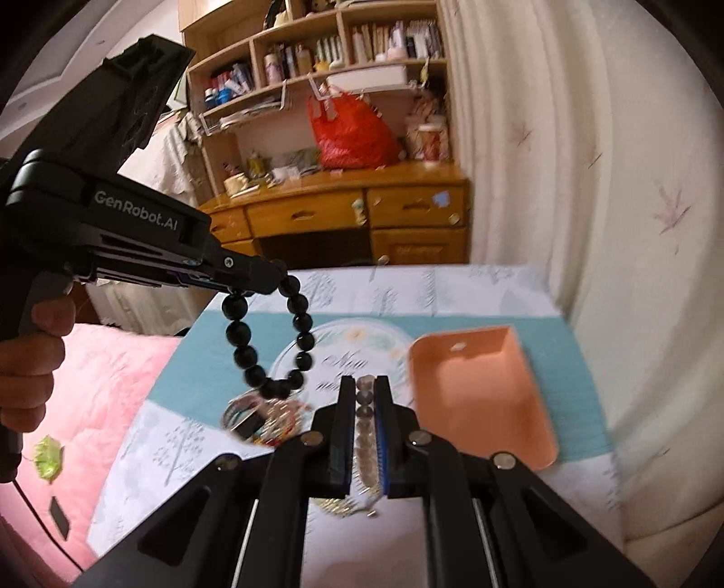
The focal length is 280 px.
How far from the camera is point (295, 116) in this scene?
1.142 meters

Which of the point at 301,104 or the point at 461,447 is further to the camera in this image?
the point at 301,104

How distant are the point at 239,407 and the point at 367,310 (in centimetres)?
23.9

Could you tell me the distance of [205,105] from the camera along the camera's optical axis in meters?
0.917

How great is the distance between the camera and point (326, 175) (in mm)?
1005

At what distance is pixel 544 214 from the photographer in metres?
0.420

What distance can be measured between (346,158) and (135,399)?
1.059 m

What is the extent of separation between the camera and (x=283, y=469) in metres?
0.062

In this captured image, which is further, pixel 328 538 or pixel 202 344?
pixel 202 344

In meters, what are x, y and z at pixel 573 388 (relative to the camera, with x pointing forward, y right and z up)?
(0.261, 0.260, -0.095)

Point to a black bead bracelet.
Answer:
(271, 344)

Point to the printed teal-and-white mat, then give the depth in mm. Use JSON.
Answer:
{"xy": [226, 358], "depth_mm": 395}

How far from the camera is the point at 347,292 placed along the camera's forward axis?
48.0cm

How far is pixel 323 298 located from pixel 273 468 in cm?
42.3

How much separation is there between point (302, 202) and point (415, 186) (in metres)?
0.402

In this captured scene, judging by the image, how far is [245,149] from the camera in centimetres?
127.6

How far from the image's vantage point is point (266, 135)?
122.2 cm

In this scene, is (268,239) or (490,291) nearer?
(490,291)

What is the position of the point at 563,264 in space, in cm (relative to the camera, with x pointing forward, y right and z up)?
(35.9, 32.3, 7.5)
